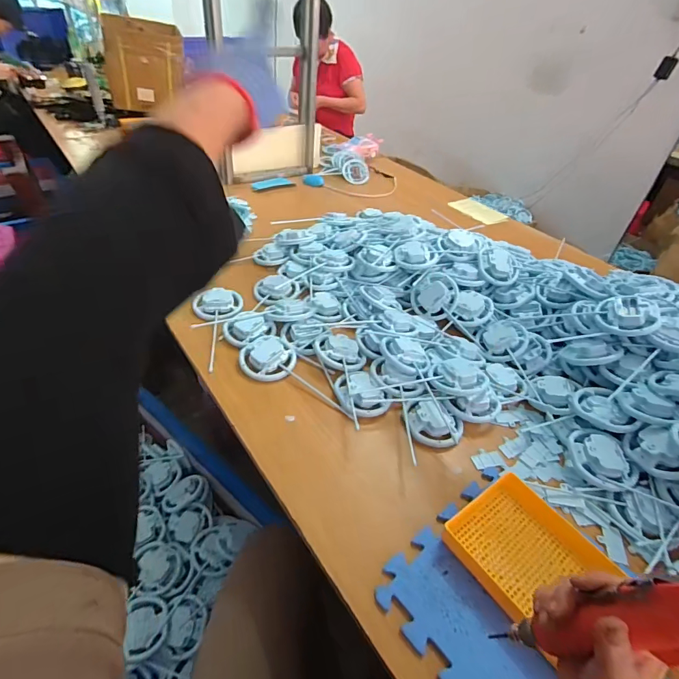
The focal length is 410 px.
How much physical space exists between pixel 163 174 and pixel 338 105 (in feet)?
8.665

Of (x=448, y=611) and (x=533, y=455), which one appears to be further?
(x=533, y=455)

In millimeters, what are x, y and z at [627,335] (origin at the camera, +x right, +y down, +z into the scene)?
(563, -7, 805)

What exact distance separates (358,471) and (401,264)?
526mm

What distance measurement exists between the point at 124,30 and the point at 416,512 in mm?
2668

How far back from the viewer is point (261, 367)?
77.2 cm

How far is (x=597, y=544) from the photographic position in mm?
612

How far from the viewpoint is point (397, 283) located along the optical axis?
3.322ft

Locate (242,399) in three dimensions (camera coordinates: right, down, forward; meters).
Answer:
(-0.172, 0.107, 0.729)

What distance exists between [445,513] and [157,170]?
1.859 feet

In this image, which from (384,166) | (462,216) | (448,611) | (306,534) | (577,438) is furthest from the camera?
(384,166)

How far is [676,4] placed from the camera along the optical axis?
1834 millimetres

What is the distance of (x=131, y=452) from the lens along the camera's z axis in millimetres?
196

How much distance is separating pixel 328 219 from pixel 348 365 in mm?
597

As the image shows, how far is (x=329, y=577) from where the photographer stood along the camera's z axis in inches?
20.81

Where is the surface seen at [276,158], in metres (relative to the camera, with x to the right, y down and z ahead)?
(-0.246, -0.709, 1.608)

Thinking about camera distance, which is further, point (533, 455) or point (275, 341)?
point (275, 341)

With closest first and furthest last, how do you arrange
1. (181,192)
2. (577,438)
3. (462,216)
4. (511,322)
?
(181,192) → (577,438) → (511,322) → (462,216)

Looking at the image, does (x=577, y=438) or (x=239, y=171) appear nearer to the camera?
(x=577, y=438)

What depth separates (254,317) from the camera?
0.869 metres

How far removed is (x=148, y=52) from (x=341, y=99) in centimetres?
107.4

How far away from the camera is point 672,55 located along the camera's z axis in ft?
6.212

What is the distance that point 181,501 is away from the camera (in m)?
0.999
